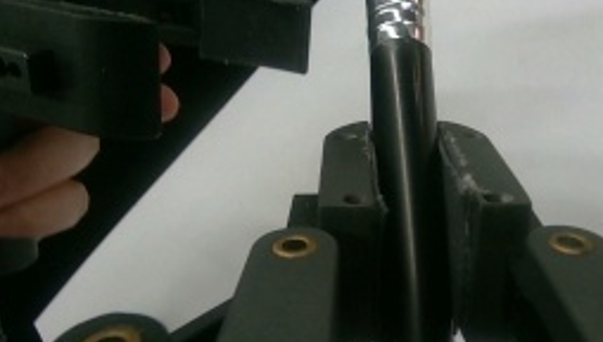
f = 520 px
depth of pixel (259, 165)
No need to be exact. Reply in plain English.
Seen from the camera, pixel (259, 165) lies at a depth of 36 cm.

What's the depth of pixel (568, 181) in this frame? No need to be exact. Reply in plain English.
Seen from the camera, pixel (568, 181) lies at a depth of 17 cm.

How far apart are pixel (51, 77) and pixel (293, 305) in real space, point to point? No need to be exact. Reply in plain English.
In the real scene, pixel (51, 77) and pixel (293, 305) are separated by 7 cm, point to point.

